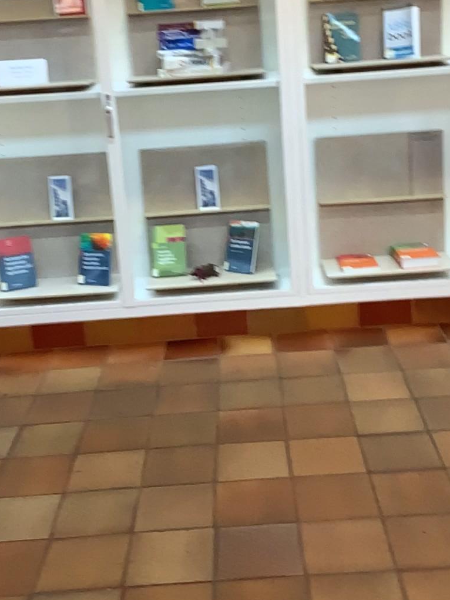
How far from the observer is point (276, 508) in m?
2.94

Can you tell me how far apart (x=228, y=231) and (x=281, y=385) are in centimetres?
99

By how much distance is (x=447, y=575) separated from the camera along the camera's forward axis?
8.45 feet

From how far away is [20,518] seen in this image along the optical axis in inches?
117

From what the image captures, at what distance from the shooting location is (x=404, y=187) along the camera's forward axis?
4.45m

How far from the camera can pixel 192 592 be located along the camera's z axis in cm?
259

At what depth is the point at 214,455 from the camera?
3.28 m

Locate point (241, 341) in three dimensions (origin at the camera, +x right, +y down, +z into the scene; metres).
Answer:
(0.07, 0.18, 4.22)

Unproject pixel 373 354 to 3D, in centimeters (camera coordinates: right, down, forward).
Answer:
(63, 23, 400)

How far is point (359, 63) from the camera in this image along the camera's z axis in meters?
4.21

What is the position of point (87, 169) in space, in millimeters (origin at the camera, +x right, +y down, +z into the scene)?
(-659, -621, 4439)

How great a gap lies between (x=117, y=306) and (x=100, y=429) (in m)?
0.95

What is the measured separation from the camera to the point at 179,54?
4.02 meters

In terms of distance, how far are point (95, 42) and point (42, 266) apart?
111 cm

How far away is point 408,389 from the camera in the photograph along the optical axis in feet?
12.0
